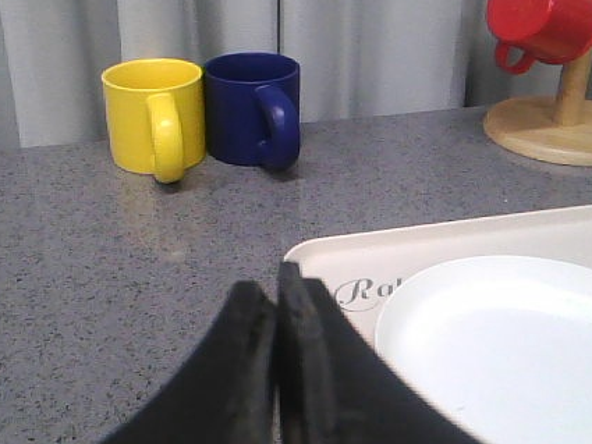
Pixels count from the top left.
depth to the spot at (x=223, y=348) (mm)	94
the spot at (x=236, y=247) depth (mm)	503
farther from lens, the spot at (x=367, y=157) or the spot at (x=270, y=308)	spot at (x=367, y=157)
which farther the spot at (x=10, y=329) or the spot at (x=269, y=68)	spot at (x=269, y=68)
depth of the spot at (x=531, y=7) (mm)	548
